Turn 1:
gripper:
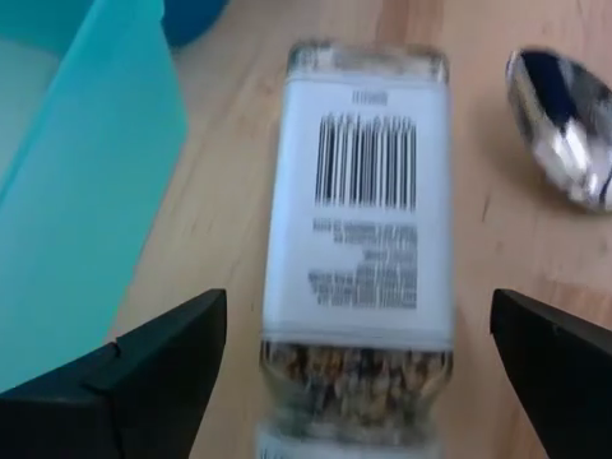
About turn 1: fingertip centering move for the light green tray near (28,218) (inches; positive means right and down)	-2.6, -1.3
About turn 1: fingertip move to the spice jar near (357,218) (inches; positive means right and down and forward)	-0.1, -1.1, -0.4
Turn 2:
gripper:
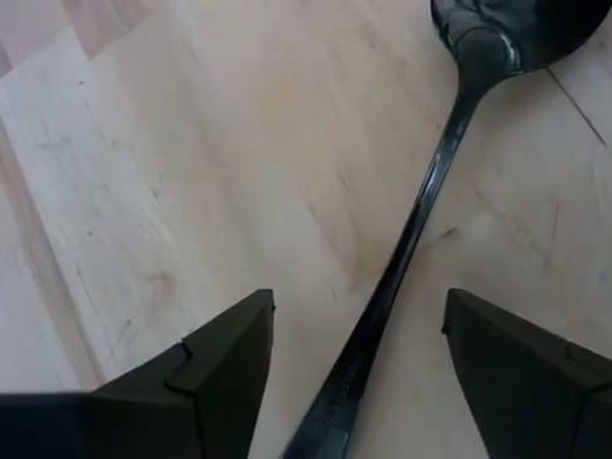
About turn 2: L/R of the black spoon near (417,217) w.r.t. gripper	right
